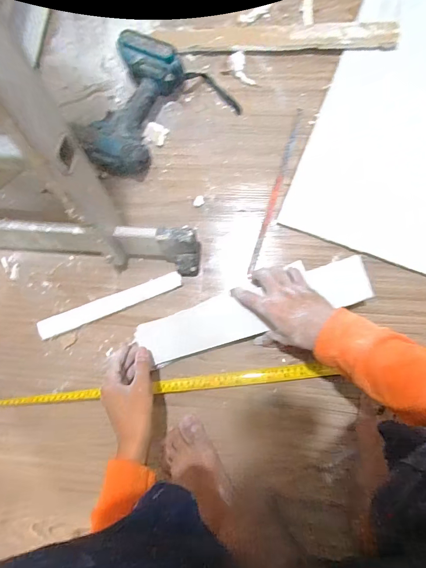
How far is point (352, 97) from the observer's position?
0.589m

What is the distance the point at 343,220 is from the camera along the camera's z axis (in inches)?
22.39

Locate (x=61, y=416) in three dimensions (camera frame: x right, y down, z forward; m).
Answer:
(-0.248, 0.217, 0.570)

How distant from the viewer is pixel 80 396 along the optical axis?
56.7 cm

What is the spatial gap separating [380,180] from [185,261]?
343mm

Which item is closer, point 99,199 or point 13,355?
point 99,199

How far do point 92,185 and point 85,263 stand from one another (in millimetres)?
196

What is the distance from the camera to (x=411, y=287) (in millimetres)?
545

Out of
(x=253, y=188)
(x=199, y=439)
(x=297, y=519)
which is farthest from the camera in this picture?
(x=253, y=188)

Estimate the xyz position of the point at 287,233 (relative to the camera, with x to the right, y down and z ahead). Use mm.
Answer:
(123, -85, 578)

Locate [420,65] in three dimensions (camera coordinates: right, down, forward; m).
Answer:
(0.347, -0.365, 0.584)

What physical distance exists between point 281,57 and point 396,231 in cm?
36.4

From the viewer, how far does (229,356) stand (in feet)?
1.864

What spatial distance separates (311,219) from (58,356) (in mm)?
484

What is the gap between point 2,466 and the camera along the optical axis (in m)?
0.587

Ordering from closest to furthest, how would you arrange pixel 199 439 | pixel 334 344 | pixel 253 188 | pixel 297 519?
pixel 334 344 < pixel 297 519 < pixel 199 439 < pixel 253 188

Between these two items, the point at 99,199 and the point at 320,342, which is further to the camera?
the point at 99,199

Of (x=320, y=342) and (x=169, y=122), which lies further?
(x=169, y=122)

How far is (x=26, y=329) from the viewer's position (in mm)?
610

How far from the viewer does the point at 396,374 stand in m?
0.367

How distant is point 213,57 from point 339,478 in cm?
73.0

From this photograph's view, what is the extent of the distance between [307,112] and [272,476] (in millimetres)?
601

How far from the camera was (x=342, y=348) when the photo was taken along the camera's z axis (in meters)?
0.405
